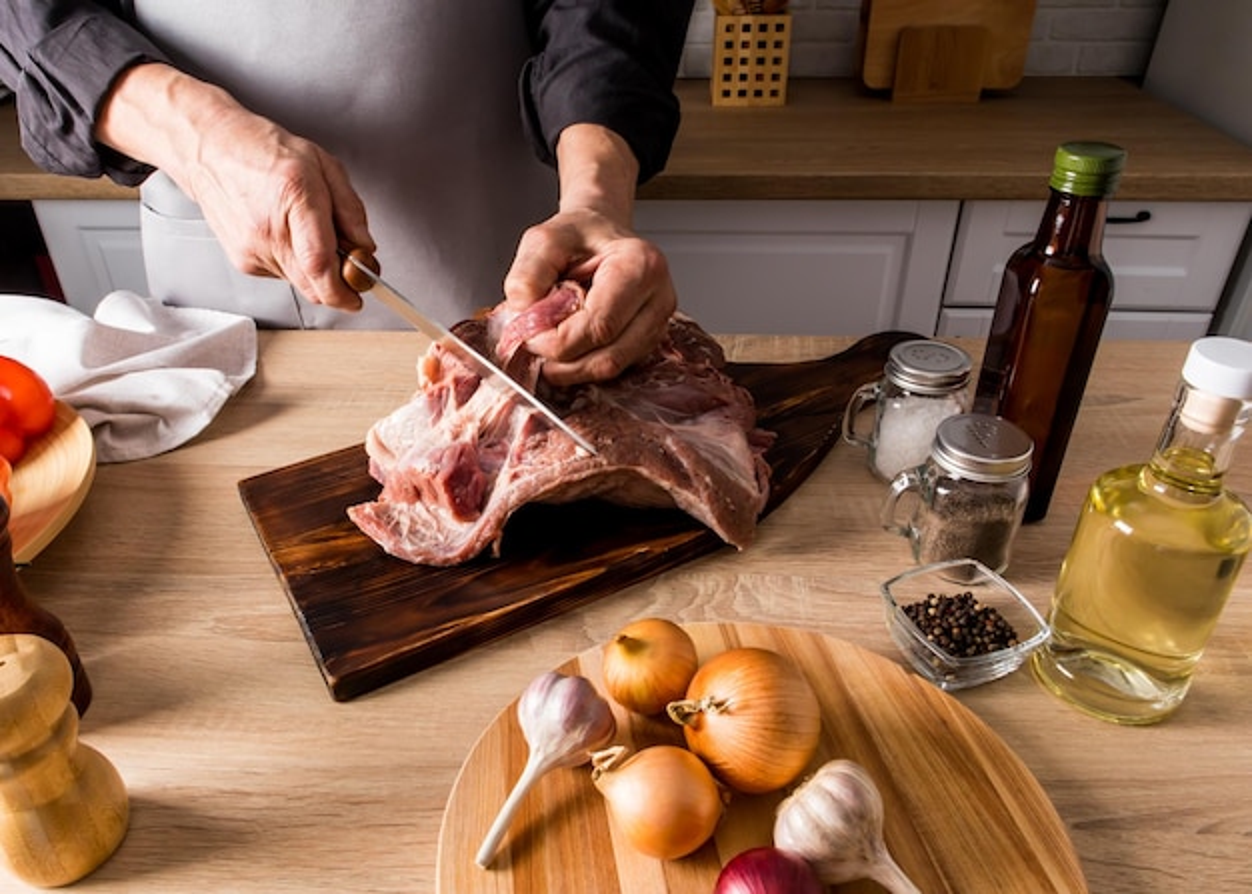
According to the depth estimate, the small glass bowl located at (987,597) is 78.1 cm from the camera.
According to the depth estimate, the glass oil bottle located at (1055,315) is 78.9 cm from the camera.
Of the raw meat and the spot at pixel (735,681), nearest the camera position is the spot at pixel (735,681).
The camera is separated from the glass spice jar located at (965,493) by 77.8 cm.
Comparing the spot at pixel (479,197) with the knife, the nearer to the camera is the knife.
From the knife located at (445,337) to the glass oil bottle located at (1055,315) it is 38.6 cm.
